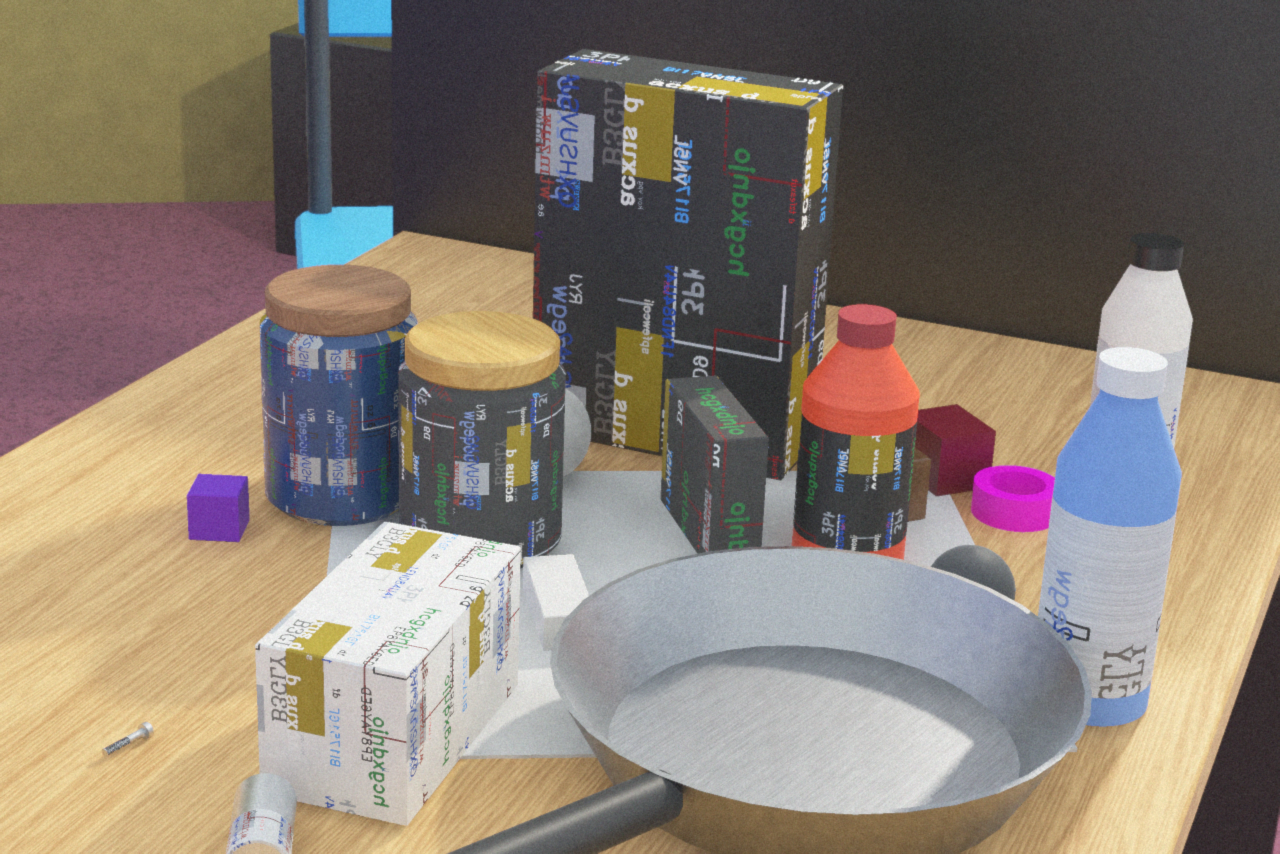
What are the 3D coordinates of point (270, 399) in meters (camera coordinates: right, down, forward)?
(-0.198, -0.015, 1.177)

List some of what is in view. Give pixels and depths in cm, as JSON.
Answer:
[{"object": "pan", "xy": [806, 707], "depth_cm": 102.6}, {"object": "block", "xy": [552, 592], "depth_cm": 109.1}]

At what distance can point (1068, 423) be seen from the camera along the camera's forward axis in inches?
54.03

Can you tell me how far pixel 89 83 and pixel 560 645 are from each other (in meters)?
3.262

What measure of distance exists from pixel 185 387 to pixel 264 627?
324 mm

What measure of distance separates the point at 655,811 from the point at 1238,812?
0.826 m

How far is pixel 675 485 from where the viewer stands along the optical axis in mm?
1208

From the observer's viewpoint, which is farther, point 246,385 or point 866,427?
point 246,385

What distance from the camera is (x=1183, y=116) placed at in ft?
4.652

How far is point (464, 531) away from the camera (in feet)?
3.714

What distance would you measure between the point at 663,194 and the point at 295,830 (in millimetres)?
459

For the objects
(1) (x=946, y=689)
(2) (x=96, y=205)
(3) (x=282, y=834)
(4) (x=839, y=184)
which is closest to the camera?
(3) (x=282, y=834)

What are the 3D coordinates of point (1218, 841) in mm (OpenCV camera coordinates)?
(419, 300, 1590)

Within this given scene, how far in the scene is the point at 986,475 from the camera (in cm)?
124.7

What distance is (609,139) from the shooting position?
4.058 feet

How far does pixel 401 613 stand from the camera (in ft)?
3.111

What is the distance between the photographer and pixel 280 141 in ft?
12.445

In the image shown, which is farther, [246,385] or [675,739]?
[246,385]
